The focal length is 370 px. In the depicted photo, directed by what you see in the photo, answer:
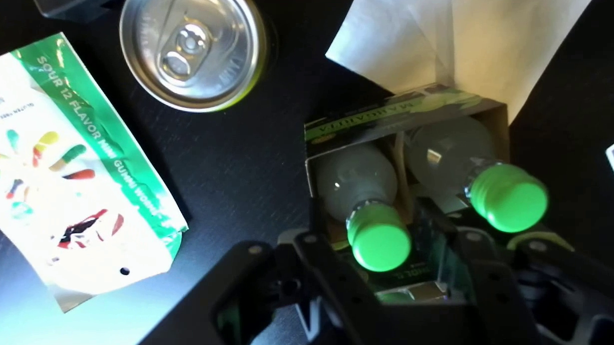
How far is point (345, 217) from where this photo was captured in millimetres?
186

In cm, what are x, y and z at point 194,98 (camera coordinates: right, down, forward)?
(-4.6, -3.0, 15.1)

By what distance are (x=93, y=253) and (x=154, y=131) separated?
0.131 m

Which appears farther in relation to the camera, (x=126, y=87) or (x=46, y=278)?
(x=46, y=278)

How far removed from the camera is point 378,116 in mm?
239

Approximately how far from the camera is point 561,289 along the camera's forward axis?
4.37 inches

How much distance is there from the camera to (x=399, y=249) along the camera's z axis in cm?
14.9

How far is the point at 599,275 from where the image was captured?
0.103 meters

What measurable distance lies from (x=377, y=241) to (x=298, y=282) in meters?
0.044

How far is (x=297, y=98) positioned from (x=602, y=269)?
229 millimetres

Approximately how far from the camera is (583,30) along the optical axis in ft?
0.928

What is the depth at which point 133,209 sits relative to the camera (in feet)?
1.029

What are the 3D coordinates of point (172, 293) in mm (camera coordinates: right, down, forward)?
(-132, 119, 358)

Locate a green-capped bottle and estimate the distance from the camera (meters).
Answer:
[376,226], 0.147 meters

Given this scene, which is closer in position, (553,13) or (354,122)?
(354,122)

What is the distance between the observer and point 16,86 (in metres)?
0.257

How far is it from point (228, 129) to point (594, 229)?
0.347 metres

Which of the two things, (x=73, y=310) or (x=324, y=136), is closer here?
(x=324, y=136)
